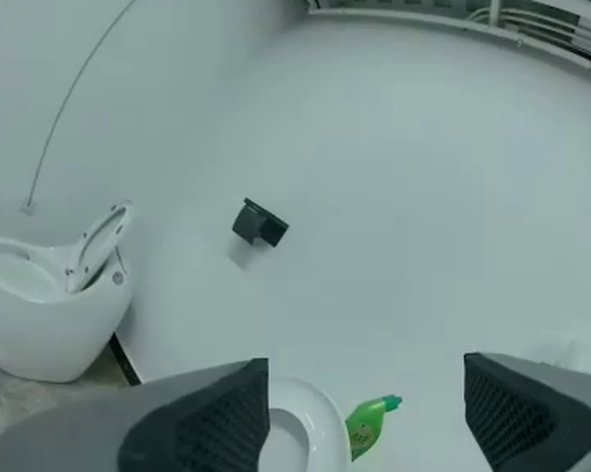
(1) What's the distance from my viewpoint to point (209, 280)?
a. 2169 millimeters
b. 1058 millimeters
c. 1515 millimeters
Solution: b
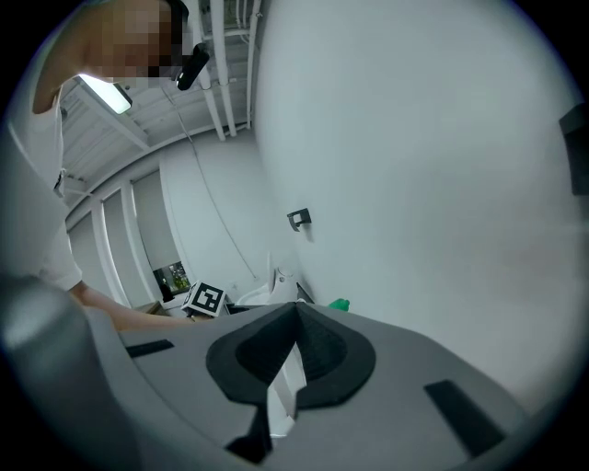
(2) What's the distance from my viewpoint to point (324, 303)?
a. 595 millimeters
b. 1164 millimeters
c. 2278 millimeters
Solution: b
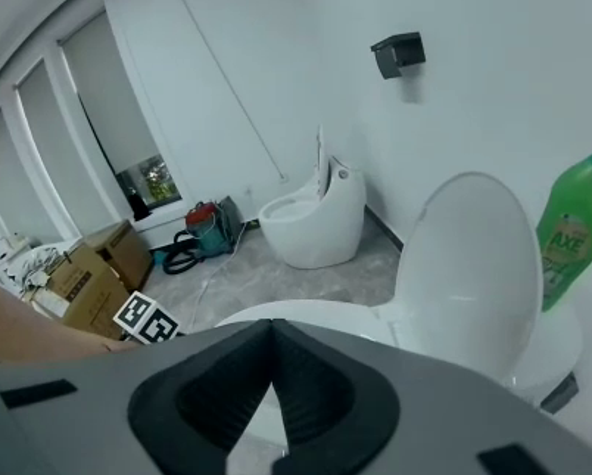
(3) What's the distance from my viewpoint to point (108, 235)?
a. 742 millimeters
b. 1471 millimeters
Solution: b
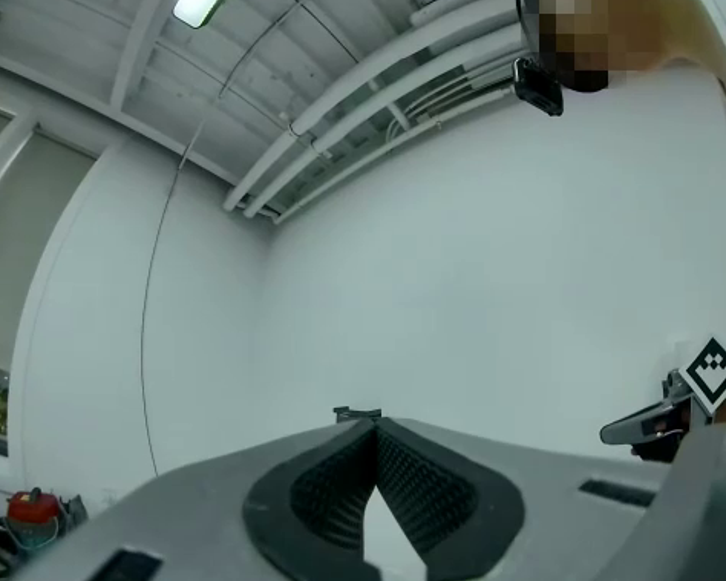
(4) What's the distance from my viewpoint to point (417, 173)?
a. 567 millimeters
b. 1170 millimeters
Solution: b
